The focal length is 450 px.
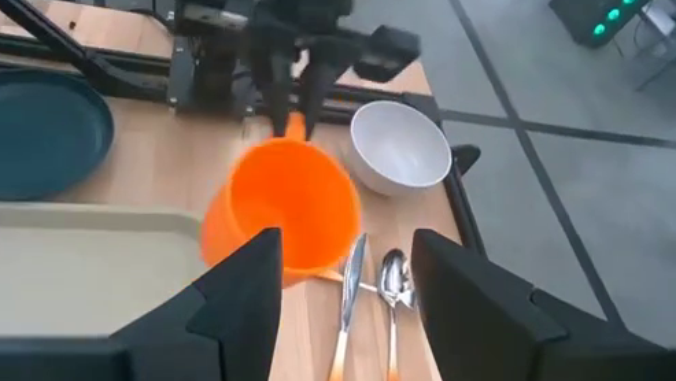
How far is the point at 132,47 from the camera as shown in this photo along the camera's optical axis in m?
0.64

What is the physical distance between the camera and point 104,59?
591 mm

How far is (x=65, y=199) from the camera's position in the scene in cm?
48.6

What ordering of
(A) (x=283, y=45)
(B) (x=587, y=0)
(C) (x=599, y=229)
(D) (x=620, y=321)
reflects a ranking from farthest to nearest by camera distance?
(B) (x=587, y=0) > (C) (x=599, y=229) > (D) (x=620, y=321) > (A) (x=283, y=45)

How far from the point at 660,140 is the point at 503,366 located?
3241 millimetres

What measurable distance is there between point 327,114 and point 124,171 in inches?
12.16

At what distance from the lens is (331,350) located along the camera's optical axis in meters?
0.51

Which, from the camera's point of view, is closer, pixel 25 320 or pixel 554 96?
pixel 25 320

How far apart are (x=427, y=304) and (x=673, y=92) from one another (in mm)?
3759

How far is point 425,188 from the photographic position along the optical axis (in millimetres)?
588

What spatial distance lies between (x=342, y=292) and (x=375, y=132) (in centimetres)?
23.9

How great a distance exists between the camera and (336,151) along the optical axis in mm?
668

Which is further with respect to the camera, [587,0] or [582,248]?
[587,0]

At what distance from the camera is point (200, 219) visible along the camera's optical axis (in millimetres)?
512

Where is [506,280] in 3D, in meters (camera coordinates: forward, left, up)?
(0.078, -0.028, -0.015)

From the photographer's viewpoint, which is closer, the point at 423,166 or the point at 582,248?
the point at 423,166

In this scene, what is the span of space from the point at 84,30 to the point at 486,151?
1837 mm

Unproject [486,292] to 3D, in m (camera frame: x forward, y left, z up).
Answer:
(0.073, -0.023, -0.016)

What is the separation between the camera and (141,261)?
482 millimetres

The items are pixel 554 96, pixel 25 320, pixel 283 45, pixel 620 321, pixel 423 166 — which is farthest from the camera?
pixel 554 96

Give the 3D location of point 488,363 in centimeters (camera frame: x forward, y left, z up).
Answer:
(7.3, -2.4, -2.7)

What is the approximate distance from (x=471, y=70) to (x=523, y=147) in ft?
1.76

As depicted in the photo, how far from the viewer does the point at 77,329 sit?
1.391ft
